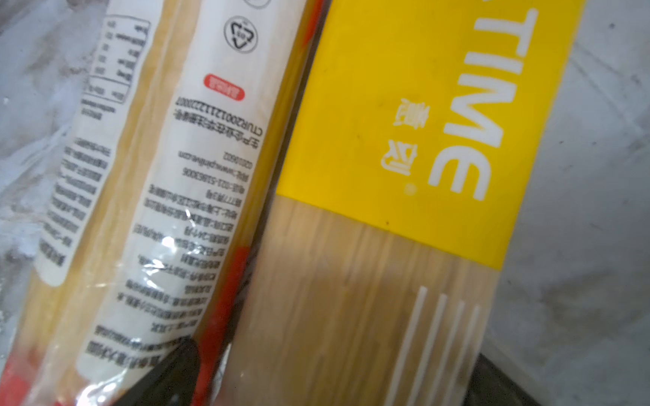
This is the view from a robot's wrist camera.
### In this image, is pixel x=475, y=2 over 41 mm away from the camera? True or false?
True

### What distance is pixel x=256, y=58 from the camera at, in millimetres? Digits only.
88

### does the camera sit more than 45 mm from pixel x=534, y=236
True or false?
True

